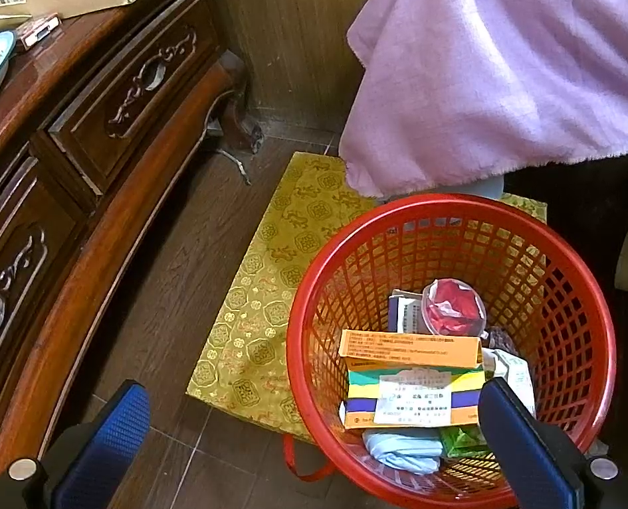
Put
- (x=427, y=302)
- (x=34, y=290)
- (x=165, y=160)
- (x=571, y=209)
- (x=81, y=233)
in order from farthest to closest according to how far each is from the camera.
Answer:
(x=571, y=209) > (x=165, y=160) > (x=81, y=233) > (x=34, y=290) > (x=427, y=302)

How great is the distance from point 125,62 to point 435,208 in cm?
38.7

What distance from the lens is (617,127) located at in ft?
0.654

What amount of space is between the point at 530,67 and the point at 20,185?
17.02 inches

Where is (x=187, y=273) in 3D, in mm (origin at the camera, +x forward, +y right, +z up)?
(675, -217, -32)

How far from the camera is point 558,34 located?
0.584ft

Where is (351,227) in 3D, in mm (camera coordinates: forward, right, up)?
(271, 25, 18)

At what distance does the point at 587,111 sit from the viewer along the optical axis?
201 mm

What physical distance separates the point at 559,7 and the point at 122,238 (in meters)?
0.510

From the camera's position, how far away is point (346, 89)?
685 millimetres

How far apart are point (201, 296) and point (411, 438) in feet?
1.503

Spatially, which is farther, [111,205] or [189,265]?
[189,265]

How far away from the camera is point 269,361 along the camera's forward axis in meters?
0.418

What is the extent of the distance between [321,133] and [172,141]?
34.3 centimetres

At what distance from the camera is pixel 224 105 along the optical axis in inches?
27.23

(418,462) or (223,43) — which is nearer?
(418,462)

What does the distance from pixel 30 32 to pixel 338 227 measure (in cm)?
46.0

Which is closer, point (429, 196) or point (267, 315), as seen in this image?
point (429, 196)

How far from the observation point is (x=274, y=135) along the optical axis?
81.4cm

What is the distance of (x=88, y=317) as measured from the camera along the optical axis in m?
0.443

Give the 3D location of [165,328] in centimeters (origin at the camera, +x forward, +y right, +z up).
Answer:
(62.9, -24.2, -12.0)

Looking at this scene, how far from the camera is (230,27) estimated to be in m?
0.638

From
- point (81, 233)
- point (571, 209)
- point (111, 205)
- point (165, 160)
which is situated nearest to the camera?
point (81, 233)
